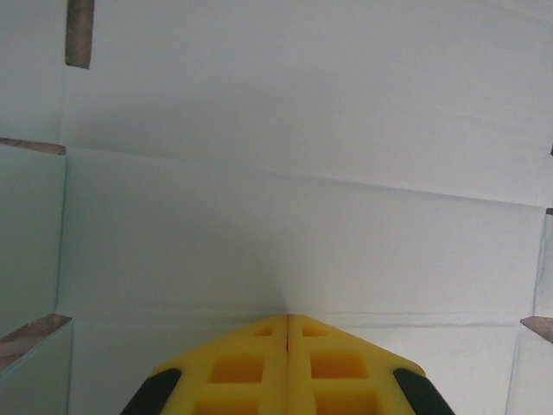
Between the point at (494, 367) and the point at (22, 25), the one that lies farther from the camera is the point at (494, 367).
The distance of the sheet located at (295, 169) from the point at (539, 202) is about 0.09 meters.
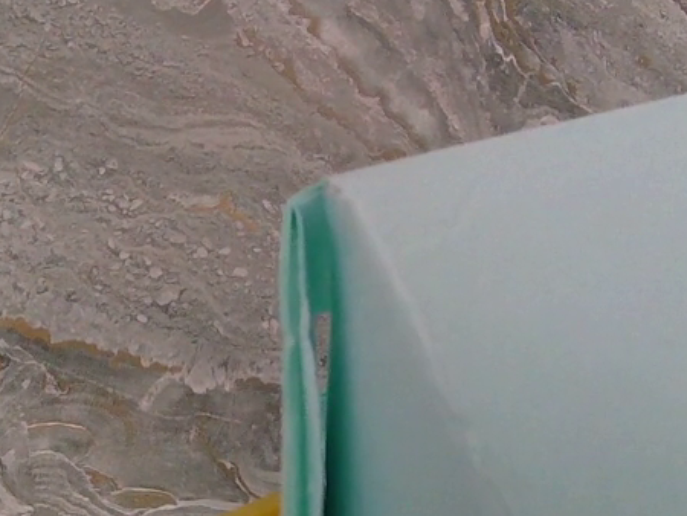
Between the point at (289, 182) and the point at (133, 333), the one that lies farther from the camera is the point at (289, 182).
The distance of the point at (8, 315) from the point at (173, 353) is about 0.04 meters.
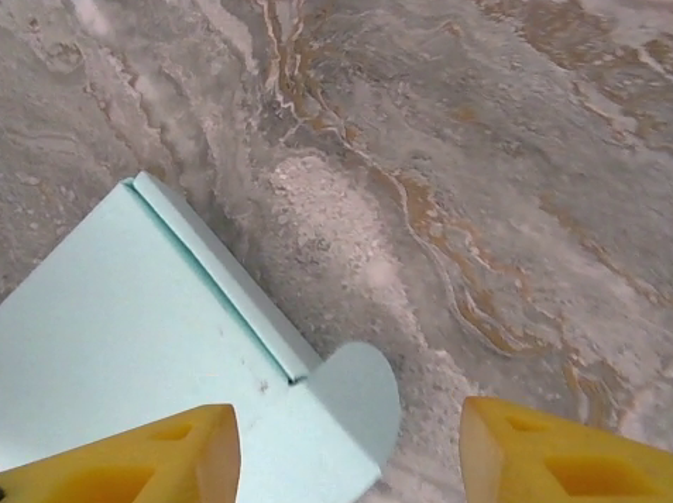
Between the point at (212, 119) and the point at (332, 414), the one that lies farther from the camera is the point at (212, 119).
The distance of the point at (253, 116) from the point at (332, 414) is about 0.14 meters.
